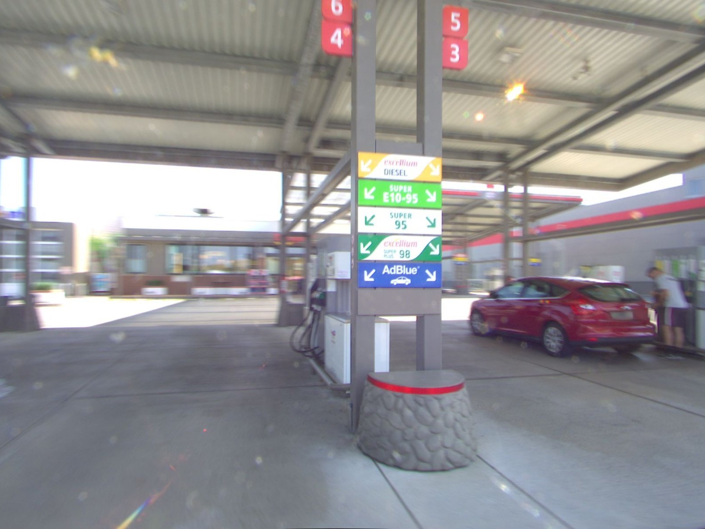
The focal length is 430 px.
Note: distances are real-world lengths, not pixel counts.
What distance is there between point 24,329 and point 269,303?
10.7 meters

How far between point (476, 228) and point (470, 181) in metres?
25.1

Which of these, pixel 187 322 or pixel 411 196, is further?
pixel 187 322

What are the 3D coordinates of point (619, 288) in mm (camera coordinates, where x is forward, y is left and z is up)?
(8300, -4973, -430)

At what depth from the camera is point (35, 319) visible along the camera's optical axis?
10600 mm

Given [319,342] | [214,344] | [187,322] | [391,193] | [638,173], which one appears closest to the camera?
[391,193]

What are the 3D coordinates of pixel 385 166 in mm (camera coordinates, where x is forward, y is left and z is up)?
(4209, -317, 903)

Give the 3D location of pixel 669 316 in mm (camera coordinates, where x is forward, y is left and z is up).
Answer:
(8083, -5735, -908)

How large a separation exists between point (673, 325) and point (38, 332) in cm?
1351

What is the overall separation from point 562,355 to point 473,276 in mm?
47015

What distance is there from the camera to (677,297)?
809cm

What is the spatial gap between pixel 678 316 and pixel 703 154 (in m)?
8.70

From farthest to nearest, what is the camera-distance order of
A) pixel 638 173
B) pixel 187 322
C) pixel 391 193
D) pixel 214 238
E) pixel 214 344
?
pixel 214 238, pixel 638 173, pixel 187 322, pixel 214 344, pixel 391 193

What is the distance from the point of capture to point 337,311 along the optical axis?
6.45 meters

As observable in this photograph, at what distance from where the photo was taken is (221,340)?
368 inches

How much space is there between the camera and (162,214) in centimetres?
2691

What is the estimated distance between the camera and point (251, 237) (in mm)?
25818

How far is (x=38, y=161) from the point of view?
10596 millimetres

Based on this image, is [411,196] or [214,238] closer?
[411,196]

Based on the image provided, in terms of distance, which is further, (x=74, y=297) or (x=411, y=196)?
(x=74, y=297)

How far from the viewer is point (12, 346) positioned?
8.12 m

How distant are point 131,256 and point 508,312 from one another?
79.3 feet

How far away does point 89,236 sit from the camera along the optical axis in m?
23.4
